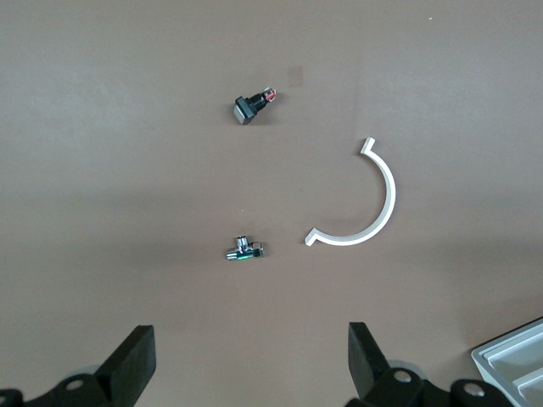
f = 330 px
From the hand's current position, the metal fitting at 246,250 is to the left.
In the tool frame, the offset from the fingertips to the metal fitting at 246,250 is 1.4 inches left, 1.6 inches down and 14.6 inches forward.
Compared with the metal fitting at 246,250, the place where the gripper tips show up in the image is lower.
